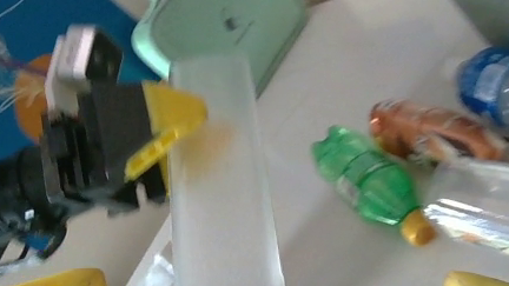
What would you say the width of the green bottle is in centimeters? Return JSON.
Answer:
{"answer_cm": 6}
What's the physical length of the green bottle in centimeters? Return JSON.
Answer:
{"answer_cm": 14}
